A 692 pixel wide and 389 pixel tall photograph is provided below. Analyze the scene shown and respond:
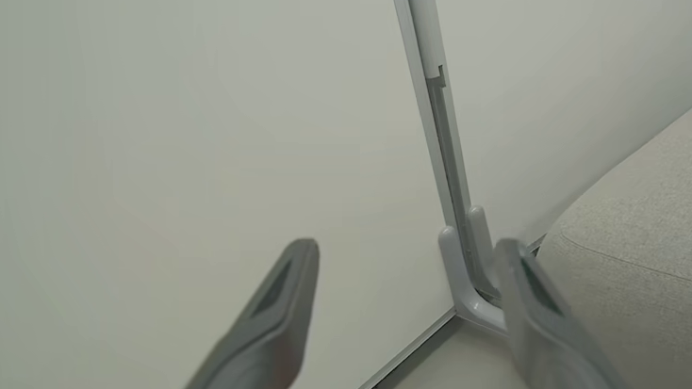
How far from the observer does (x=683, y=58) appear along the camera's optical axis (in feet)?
3.79

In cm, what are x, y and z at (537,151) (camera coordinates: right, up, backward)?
(38.5, 8.9, -88.7)

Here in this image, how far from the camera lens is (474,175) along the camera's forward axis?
31.53 inches

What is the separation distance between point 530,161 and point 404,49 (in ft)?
1.23

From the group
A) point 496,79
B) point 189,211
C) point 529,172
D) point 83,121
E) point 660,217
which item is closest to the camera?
point 660,217

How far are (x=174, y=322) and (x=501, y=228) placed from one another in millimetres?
592

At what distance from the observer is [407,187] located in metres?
0.72

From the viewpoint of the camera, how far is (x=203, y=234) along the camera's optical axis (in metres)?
0.57

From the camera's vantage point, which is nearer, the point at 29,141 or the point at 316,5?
the point at 29,141

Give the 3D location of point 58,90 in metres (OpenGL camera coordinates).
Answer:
(-0.264, 0.096, -0.472)

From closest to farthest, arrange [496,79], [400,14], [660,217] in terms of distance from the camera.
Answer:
[660,217], [400,14], [496,79]

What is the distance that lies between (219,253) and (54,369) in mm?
199

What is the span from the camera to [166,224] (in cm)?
54.3

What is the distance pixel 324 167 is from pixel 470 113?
0.29 meters

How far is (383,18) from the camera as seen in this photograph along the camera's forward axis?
0.65 m

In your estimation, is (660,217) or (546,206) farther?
(546,206)

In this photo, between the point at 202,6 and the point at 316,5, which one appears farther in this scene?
the point at 316,5

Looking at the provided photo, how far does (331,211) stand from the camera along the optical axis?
2.146 ft

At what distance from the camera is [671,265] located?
392mm

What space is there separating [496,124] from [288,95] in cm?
39.9

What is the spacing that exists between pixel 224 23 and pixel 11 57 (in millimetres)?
197

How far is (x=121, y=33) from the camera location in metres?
0.49

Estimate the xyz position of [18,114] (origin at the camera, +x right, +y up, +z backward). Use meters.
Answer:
(-0.293, 0.072, -0.460)
